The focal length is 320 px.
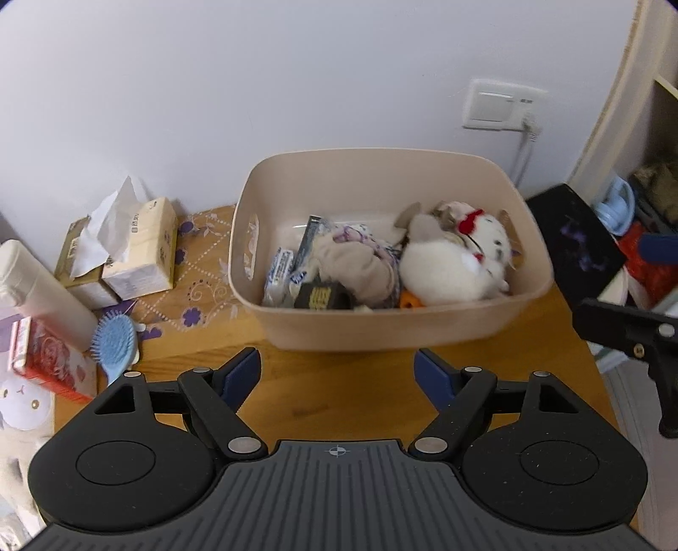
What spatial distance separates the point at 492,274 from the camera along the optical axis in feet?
0.83

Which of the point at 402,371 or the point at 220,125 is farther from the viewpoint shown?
the point at 220,125

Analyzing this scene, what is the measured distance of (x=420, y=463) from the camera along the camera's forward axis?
55mm

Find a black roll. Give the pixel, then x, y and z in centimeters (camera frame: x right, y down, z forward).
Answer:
(320,297), at (-1.4, 1.5, 25.8)

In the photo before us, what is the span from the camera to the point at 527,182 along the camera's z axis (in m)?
0.58

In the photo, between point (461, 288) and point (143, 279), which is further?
point (143, 279)

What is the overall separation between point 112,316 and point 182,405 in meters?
0.33

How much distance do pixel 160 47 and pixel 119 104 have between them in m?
0.09

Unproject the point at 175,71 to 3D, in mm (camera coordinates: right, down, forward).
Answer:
(-185, -236, 269)

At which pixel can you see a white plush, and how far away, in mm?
(449,271), 252 mm

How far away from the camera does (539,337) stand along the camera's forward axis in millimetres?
339

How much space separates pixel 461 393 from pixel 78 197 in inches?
20.64

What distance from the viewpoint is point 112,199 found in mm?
350

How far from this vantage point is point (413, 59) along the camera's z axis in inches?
13.01

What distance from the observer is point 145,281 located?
1.134 feet

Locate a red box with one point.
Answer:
[46,365]

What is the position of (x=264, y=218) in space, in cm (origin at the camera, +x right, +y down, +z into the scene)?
(-8.7, -7.1, 36.6)

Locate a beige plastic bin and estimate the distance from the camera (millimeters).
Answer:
(381,326), 251 millimeters

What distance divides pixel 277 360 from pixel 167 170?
0.30 metres

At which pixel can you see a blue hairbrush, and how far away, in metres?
[114,341], 0.306 metres

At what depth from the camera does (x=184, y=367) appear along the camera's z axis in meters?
0.32

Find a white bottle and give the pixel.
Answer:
(37, 288)

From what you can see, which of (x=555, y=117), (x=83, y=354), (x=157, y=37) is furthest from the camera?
(x=555, y=117)
